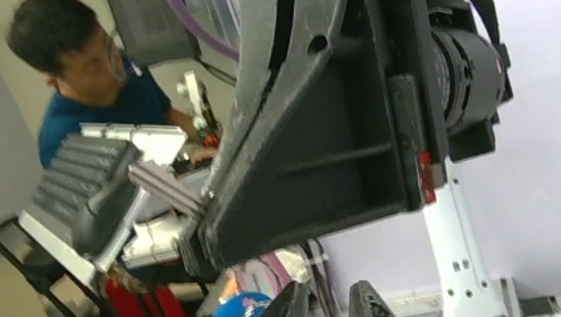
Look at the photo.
Quick one: depth of the spot at 103,178, in centimeters? Format: JSON
=> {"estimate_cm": 72}
Quick one: depth of the spot at 486,245, in centimeters? Format: JSON
=> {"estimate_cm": 85}
Quick one: depth of the spot at 406,197, in centimeters? Format: JSON
=> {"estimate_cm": 20}
Quick one: depth of the spot at 548,17, in centimeters? Format: JSON
=> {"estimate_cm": 73}
Quick one: depth of the spot at 221,98, in centimeters? Format: JSON
=> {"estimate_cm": 178}
